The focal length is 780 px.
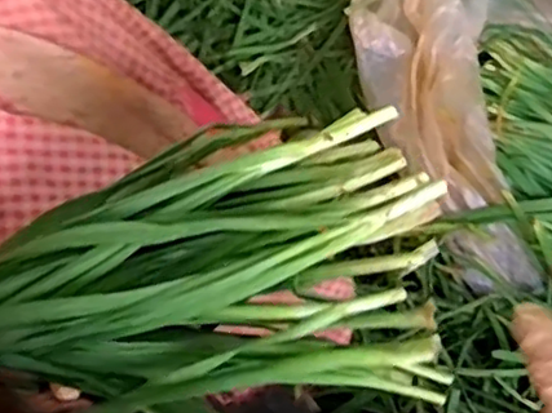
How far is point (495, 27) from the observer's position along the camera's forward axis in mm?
773

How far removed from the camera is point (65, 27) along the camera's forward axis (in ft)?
1.656

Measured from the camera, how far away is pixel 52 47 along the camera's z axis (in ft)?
1.624

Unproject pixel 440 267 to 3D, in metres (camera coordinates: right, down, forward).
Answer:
(0.156, 0.058, 0.724)

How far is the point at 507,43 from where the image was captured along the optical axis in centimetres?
77.0

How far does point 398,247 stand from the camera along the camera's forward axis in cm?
73.7

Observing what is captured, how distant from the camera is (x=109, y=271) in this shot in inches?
14.28

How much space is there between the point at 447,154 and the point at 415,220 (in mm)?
403

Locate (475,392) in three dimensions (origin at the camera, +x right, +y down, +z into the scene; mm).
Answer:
(177, 166, 669)

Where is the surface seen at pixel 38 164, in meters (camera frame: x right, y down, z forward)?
(-0.132, -0.023, 0.478)

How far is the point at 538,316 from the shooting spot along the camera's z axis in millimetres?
337

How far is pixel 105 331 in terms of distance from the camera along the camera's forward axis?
1.158 feet

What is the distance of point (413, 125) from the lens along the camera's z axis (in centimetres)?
73.3
